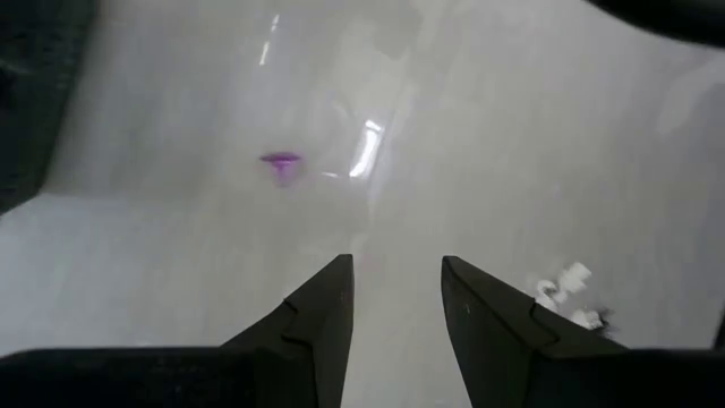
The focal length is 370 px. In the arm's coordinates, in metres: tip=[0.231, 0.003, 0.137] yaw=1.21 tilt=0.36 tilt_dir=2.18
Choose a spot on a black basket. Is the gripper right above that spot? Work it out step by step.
Black basket: at (43, 24)
Going straight down, the gripper lands at: (338, 225)
Offset right in the image ≈ -0.158 m
Offset up in the image ≈ 0.113 m
Image right, in the arm's axes = (cos(yaw), sin(yaw)) = (cos(1.21), sin(1.21)) = (0.353, 0.936)
Image up, in the arm's axes = (-sin(yaw), cos(yaw)) = (-0.936, 0.353)
Move = offset right · image right + offset up · image up = -0.158 · (0.353, 0.936) + 0.113 · (-0.936, 0.353) = (-0.162, -0.108) m
Goal = tip + move = (0.231, 0.003) + (-0.162, -0.108) = (0.069, -0.105) m
Length of the move = √((-0.162)² + (-0.108)²) = 0.195 m
Lined up (within 0.02 m)? 0.195 ≥ 0.02, so no
